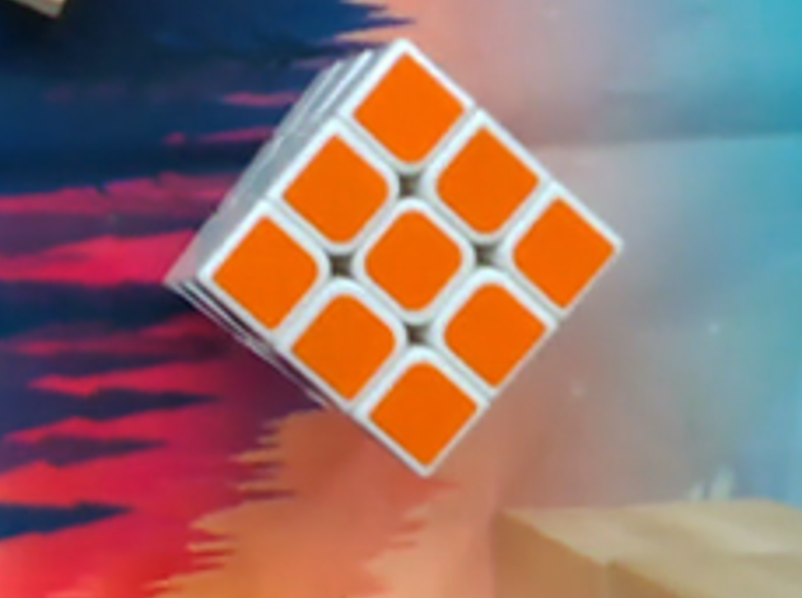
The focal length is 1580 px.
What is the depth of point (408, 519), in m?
0.34
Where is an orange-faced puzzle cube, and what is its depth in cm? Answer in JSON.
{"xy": [390, 257], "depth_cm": 27.3}
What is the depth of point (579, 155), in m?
0.33
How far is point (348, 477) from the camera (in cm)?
33.2
